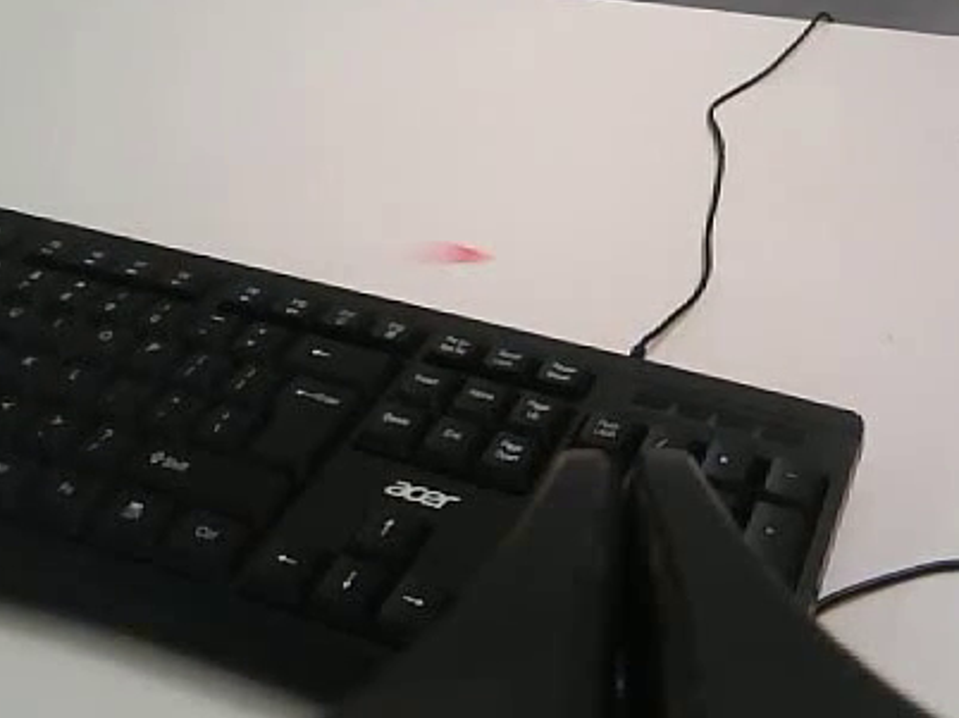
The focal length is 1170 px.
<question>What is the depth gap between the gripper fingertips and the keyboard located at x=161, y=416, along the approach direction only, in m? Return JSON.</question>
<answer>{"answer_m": 0.223}</answer>
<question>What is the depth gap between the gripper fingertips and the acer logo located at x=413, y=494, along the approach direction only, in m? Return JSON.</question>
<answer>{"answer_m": 0.192}</answer>
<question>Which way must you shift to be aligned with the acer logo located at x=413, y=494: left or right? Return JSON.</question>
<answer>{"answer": "left"}</answer>
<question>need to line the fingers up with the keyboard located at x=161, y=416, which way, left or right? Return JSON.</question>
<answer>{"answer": "left"}</answer>
